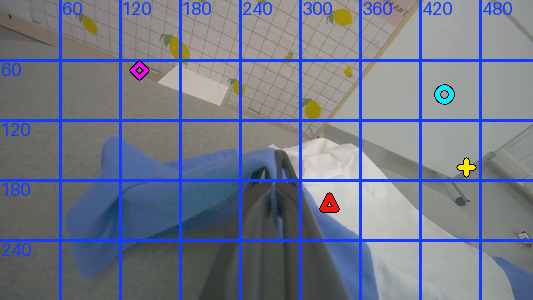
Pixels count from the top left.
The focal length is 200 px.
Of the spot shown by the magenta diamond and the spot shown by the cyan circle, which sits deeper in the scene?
It's the spot shown by the cyan circle.

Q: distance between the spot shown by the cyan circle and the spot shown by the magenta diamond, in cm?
Estimated: 149.1 cm.

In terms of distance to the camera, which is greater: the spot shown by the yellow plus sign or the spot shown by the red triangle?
That would be the spot shown by the yellow plus sign.

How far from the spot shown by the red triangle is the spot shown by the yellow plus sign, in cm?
Around 168.2 cm, point to point.

